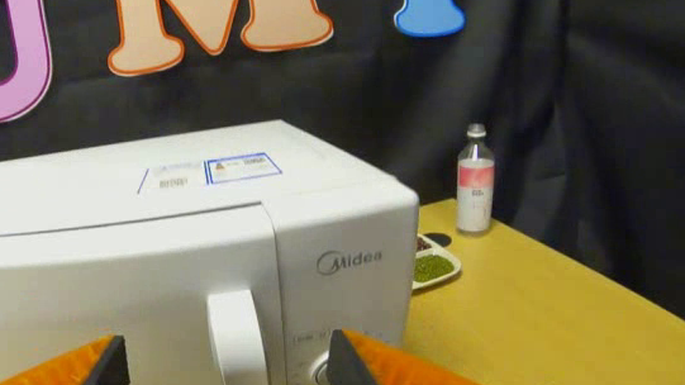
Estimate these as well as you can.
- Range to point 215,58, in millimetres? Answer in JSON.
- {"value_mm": 544}
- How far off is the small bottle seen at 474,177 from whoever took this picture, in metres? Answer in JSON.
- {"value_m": 0.597}
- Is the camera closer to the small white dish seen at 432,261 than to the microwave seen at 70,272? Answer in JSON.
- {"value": false}
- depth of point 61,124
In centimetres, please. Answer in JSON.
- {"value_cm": 50.0}
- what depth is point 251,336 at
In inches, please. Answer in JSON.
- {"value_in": 6.4}
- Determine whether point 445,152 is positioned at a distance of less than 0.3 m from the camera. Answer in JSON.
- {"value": false}
